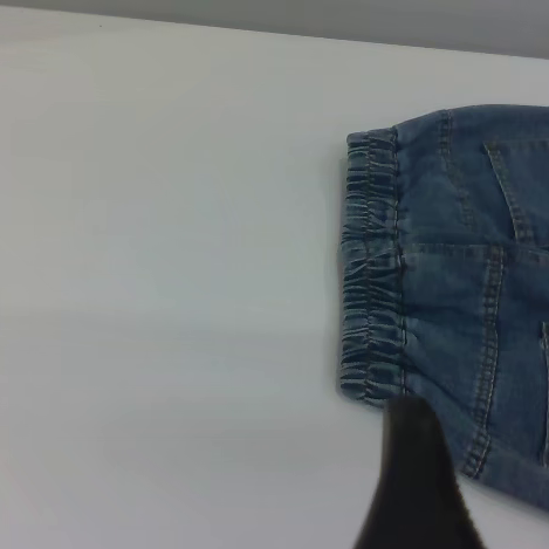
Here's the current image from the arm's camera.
(1) will need to grip the waistband, how wide is it
Answer in centimeters. Don't use digits.
Solution: Four centimetres.
